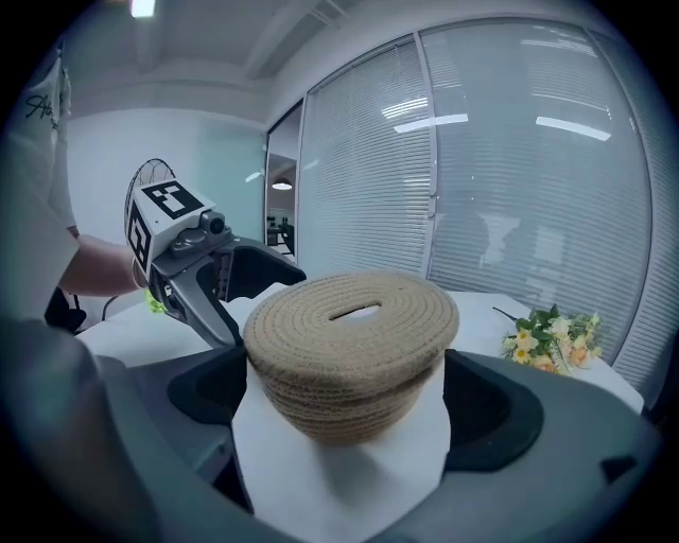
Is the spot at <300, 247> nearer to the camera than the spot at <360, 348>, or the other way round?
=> spot at <360, 348>
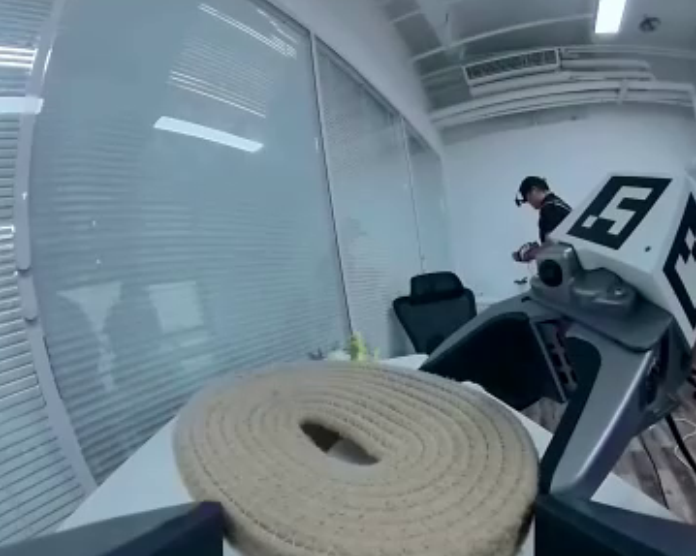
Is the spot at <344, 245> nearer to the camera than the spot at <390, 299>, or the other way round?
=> spot at <344, 245>
